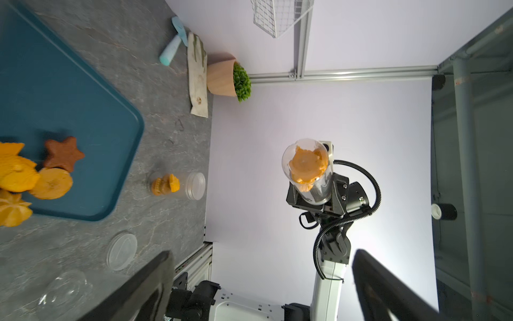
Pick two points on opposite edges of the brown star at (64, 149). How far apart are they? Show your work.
Actual span ≈ 3.9 cm
Opposite edges: (63, 168), (65, 139)
Span in pixels = sqrt((65 - 63)^2 + (168 - 139)^2) = 29 px
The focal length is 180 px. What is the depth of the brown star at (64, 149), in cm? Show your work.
Depth = focal length * actual span / span in pixels = 180 * 3.9 / 29 = 24.2 cm
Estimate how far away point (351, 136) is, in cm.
77.4
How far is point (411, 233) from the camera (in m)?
0.71
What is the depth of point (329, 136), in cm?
78.8
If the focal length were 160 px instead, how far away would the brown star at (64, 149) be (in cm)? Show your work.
Depth = focal length * actual span / span in pixels = 160 * 3.9 / 29 = 21.5 cm
